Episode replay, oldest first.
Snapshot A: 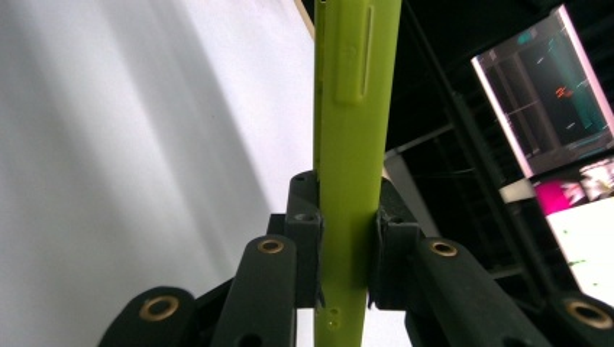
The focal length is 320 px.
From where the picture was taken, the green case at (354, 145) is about 0.070 m away.
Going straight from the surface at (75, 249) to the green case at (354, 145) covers 0.116 m.
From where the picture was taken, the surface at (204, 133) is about 0.197 m away.
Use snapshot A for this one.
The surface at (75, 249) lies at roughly 0.119 m from the camera.
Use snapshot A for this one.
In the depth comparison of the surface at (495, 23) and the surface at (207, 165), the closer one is the surface at (207, 165).
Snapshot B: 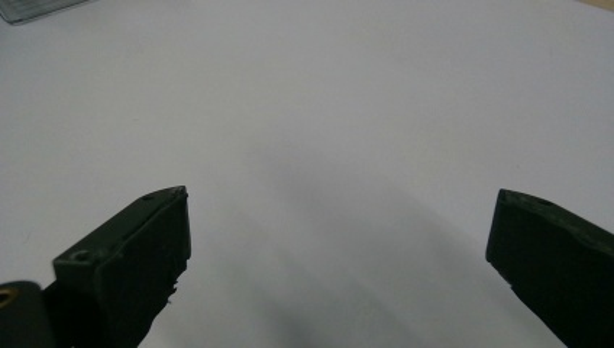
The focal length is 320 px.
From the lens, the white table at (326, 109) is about 0.199 m away.
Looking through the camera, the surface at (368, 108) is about 0.200 m away.
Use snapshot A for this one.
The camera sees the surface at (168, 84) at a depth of 0.188 m.
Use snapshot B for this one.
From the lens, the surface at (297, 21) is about 0.263 m away.
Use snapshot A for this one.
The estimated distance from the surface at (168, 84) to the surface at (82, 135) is 0.064 m.
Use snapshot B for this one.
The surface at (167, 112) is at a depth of 0.197 m.
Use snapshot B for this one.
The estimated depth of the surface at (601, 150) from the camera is 0.179 m.
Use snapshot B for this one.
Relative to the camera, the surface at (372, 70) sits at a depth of 0.224 m.
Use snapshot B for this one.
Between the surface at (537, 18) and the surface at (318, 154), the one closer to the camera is the surface at (318, 154).
